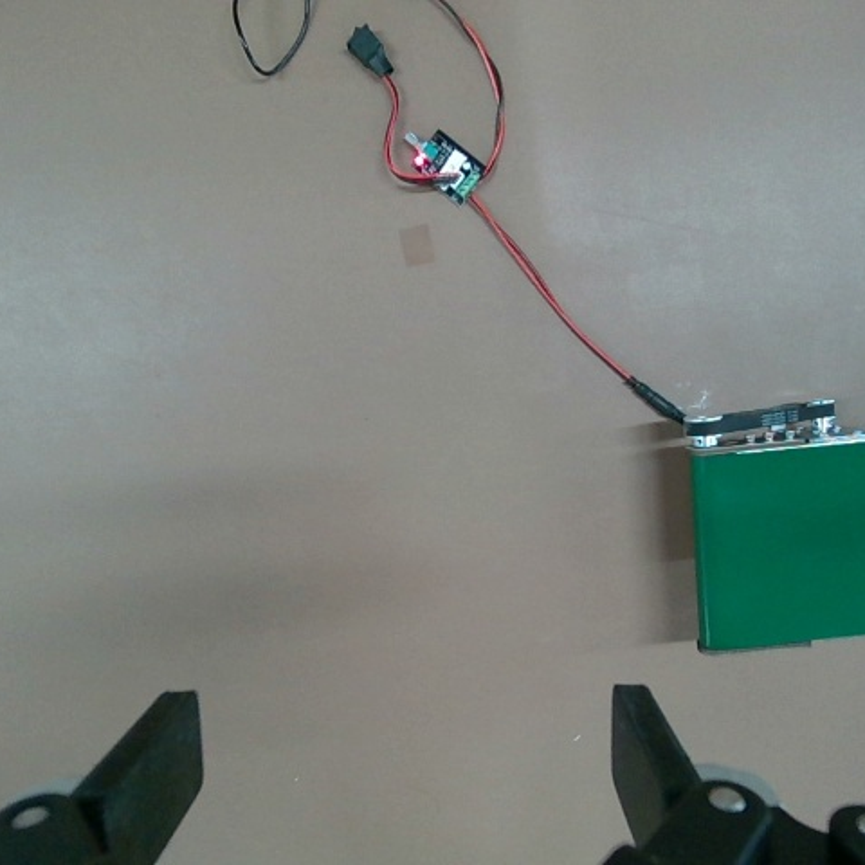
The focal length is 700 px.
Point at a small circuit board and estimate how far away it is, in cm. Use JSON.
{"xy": [438, 154], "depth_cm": 53.4}
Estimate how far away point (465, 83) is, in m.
0.53
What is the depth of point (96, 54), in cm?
53.3
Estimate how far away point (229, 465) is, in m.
0.58
